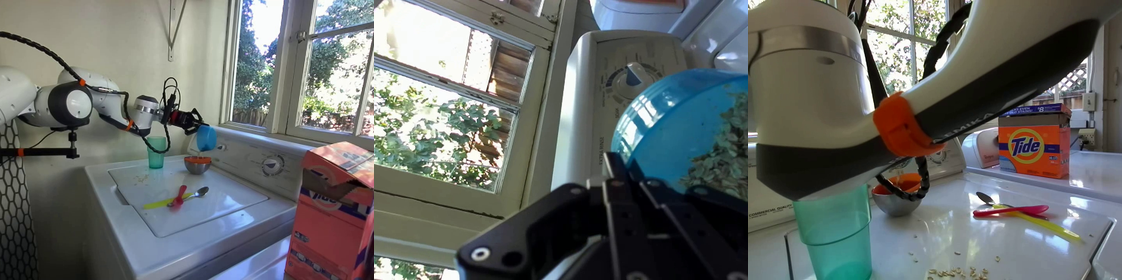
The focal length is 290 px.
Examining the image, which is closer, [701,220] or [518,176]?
[701,220]

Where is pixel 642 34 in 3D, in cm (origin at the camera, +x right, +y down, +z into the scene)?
(14.2, -18.3, 49.6)

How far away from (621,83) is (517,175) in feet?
0.985

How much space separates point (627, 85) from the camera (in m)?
0.434

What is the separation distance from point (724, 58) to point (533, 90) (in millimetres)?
453

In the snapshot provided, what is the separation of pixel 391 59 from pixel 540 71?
353 millimetres

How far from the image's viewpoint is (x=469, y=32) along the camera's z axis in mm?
788

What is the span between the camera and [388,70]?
2.071ft

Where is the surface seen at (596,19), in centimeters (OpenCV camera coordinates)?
(8.0, -27.7, 65.1)

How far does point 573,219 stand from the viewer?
4.60 inches

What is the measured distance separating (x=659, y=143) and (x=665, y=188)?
7.7cm

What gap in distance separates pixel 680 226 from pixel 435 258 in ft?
1.565

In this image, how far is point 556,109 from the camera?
2.299 ft

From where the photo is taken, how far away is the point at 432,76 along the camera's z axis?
2.149 ft

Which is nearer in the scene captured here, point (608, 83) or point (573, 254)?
point (573, 254)

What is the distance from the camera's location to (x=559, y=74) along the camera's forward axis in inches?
30.27

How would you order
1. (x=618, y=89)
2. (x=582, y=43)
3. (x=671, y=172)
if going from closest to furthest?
(x=671, y=172), (x=618, y=89), (x=582, y=43)

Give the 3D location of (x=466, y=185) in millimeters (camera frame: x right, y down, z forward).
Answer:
(-192, 93, 582)

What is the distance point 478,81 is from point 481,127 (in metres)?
0.128

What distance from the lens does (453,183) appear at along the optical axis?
1.816 feet

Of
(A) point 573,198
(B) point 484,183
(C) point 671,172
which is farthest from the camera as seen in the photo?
(B) point 484,183

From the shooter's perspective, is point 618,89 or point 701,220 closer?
point 701,220

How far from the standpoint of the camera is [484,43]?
0.796 meters
